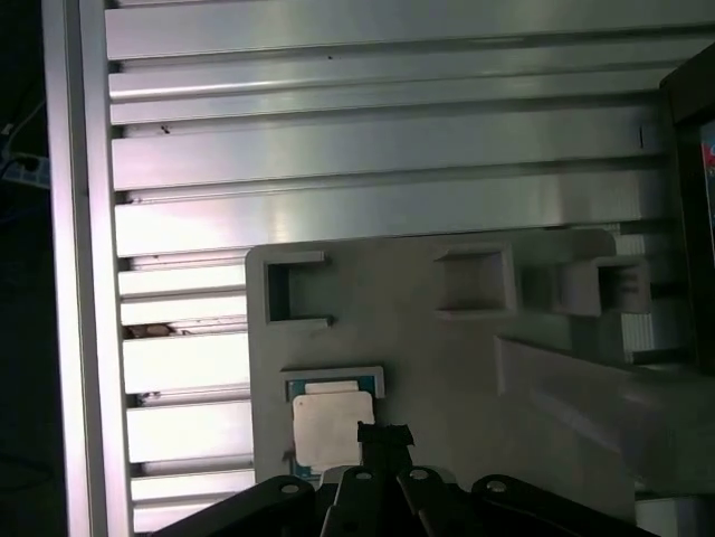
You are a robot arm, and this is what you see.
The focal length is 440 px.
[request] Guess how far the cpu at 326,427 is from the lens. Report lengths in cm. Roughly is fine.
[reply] 24 cm
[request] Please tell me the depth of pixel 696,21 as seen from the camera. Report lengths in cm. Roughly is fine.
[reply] 27 cm
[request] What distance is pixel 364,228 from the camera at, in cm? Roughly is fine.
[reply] 26 cm
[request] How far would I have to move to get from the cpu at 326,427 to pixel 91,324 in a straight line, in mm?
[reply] 151 mm
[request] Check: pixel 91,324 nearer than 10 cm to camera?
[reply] nope
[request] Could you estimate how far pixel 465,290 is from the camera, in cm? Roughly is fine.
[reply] 25 cm
